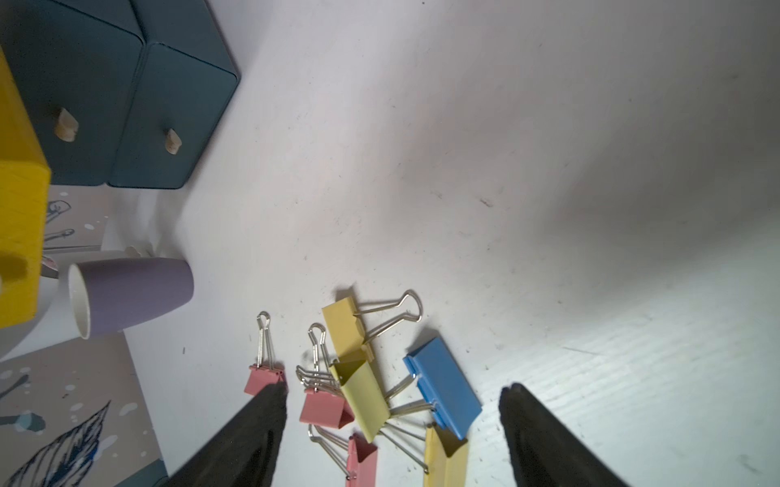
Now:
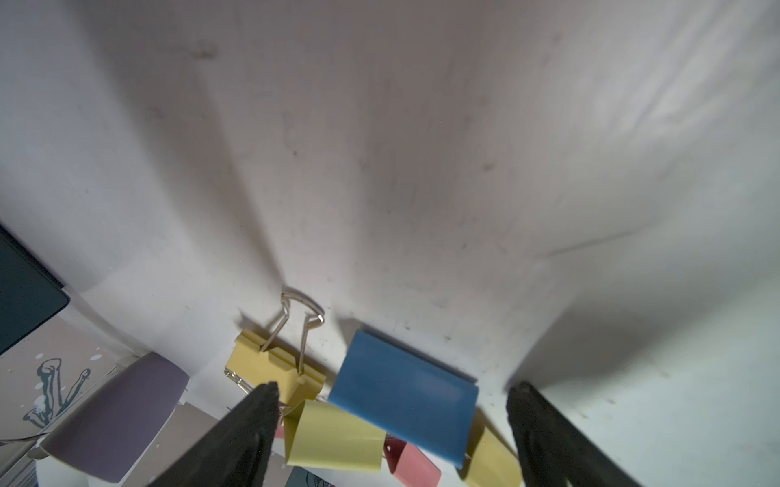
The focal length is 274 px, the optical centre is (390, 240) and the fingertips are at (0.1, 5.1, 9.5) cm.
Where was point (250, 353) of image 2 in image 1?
[347, 311]
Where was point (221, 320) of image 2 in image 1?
[324, 280]
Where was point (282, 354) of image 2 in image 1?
[360, 325]
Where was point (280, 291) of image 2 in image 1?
[405, 290]
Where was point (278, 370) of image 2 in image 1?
[356, 332]
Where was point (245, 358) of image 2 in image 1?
[341, 313]
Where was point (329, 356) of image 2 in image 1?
[388, 346]
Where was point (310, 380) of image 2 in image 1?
[367, 351]
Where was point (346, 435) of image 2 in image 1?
[371, 402]
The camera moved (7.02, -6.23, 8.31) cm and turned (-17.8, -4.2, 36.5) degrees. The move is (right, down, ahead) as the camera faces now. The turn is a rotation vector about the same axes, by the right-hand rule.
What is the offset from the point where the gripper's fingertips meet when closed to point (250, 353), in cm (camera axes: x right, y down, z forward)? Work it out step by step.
Match in image 1: (347, 311)
Lens distortion: small
Without the rotation = (347, 311) rotated by (17.8, 4.2, -36.5) degrees = (390, 235)
Shift in x = 390 − 250 = 140 px
Pixels from centre = 390 − 390 = 0 px
Depth = (focal length × move right − pixels from centre × move ahead) ÷ shift = (274 × 7.02 − 0 × 8.31) ÷ 140 = (1923.48 − 0) ÷ 140 = 1923.48 ÷ 140 = 13.7 cm
Right of the camera ≈ -7.0 cm
Down from the camera ≈ 5.3 cm
Offset = (right, down, depth) − fingertips = (-7.0, 5.3, 13.7) − (0.1, 5.1, 9.5) = (-7.1, 0.2, 4.2) cm
Between the fingers? no
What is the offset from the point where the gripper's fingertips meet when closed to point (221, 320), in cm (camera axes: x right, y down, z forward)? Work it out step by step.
Match in image 1: (324, 280)
Lens distortion: small
Without the rotation = (324, 280) rotated by (17.8, 4.2, -36.5) degrees = (354, 224)
Shift in x = 354 − 221 = 133 px
Pixels from centre = 354 − 390 = -36 px
Depth = (focal length × move right − pixels from centre × move ahead) ÷ shift = (274 × 7.02 − (-36) × 8.31) ÷ 133 = (1923.48 − (-299.16)) ÷ 133 = 2222.64 ÷ 133 = 16.7 cm
Right of the camera ≈ -10.4 cm
Down from the camera ≈ 4.5 cm
Offset = (right, down, depth) − fingertips = (-10.4, 4.5, 16.7) − (0.1, 5.1, 9.5) = (-10.5, -0.6, 7.2) cm
Between the fingers? no
